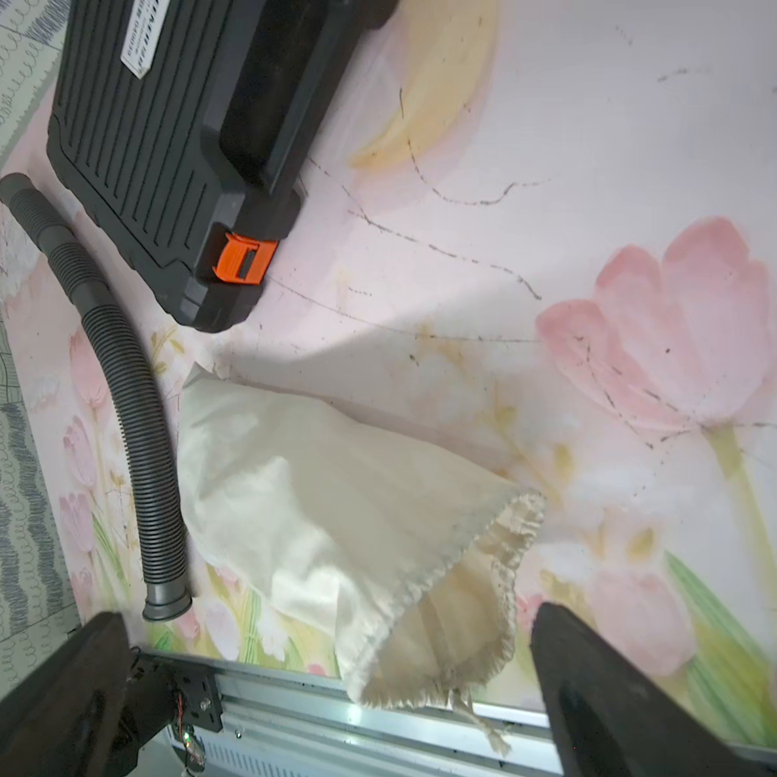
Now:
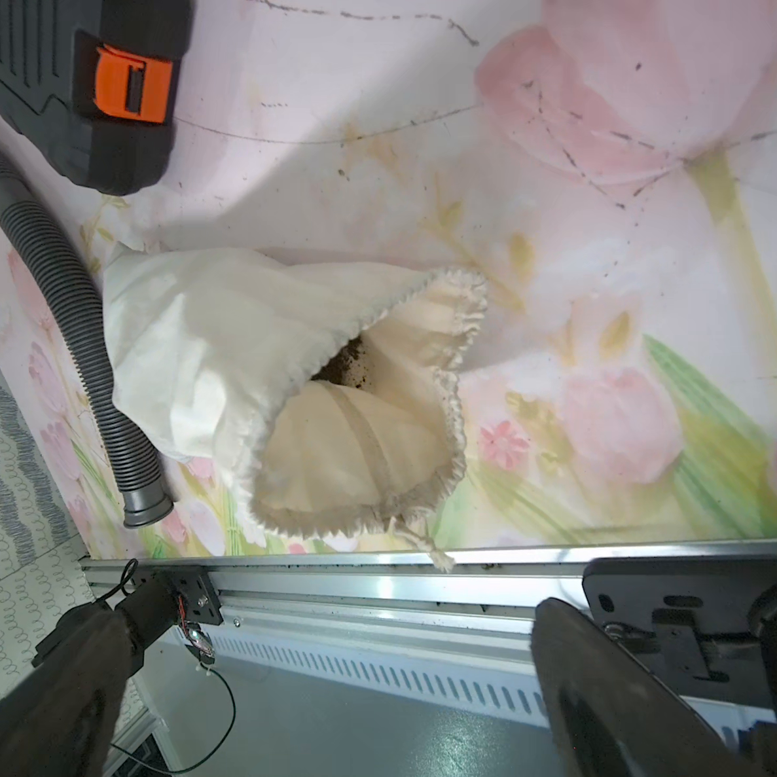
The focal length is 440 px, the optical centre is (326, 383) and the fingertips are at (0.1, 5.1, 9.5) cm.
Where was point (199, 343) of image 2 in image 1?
[318, 531]
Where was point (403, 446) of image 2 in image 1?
[455, 616]
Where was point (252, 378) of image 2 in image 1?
[378, 587]
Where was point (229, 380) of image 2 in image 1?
[355, 583]
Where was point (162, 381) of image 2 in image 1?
[256, 531]
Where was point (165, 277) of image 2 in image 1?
[248, 416]
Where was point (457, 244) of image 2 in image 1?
[508, 438]
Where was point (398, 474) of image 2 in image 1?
[453, 645]
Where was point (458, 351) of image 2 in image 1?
[516, 552]
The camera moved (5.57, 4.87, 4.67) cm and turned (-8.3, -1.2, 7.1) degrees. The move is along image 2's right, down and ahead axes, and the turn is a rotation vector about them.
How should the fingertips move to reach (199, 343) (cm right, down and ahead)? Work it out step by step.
In image 1: (318, 531)
Lens distortion: small
Corrected for the turn = (318, 531) rotated by (8.3, 1.2, -7.1) degrees = (341, 462)
Disparity in x = 341 − 199 = 142 px
Pixels from centre = 341 − 326 = 15 px
Depth = (focal length × move right − pixels from centre × move ahead) ÷ disparity = (440 × 5.57 − 15 × 4.67) ÷ 142 = (2450.8 − 70.05) ÷ 142 = 2380.75 ÷ 142 = 16.8 cm
Right of the camera = (x − centre x) × depth ÷ focal length = (199 − 326) × 16.8 ÷ 440 = -4.8 cm
Down from the camera = (y − centre y) × depth ÷ focal length = (343 − 383) × 16.8 ÷ 440 = -1.5 cm
From the fingertips = (right, down, depth) − fingertips = (-4.8, -1.5, 16.8) − (0.1, 5.1, 9.5) = (-4.9, -6.6, 7.3) cm
Would the fingertips close on that exact spot? no
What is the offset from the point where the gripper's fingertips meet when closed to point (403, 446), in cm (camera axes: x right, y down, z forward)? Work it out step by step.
In image 1: (455, 616)
Lens distortion: small, but non-square pixels can throw off triangulation
Estimated depth ≈ 23.1 cm
Right of the camera ≈ 4.1 cm
Down from the camera ≈ 3.1 cm
From the fingertips = (right, down, depth) − fingertips = (4.1, 3.1, 23.1) − (0.1, 5.1, 9.5) = (4.0, -2.0, 13.6) cm
Would the fingertips close on that exact spot? no
